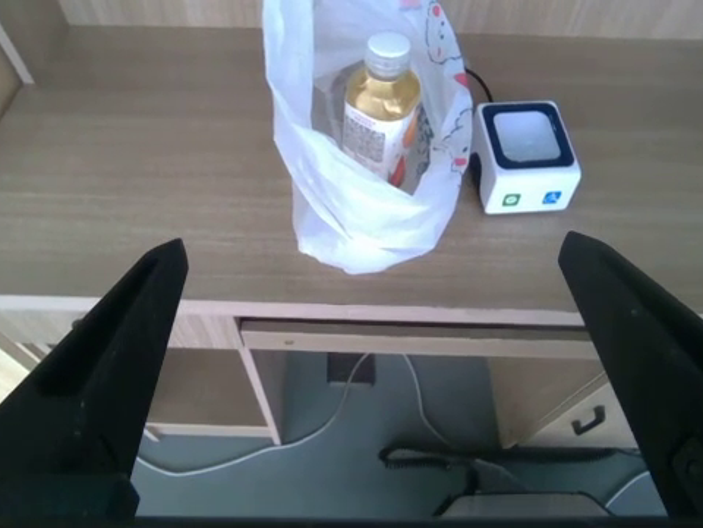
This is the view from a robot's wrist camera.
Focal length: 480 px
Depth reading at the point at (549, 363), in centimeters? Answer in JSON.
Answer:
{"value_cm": 86}
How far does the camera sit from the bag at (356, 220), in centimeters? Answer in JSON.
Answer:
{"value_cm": 41}
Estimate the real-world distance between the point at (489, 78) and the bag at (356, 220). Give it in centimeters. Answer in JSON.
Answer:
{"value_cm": 41}
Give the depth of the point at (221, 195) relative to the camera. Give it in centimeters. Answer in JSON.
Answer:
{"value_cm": 54}
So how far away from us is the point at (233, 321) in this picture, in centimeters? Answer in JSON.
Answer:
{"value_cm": 53}
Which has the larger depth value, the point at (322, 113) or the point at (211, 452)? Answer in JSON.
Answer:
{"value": "point at (211, 452)"}
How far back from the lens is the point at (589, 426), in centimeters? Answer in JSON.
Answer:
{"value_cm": 78}
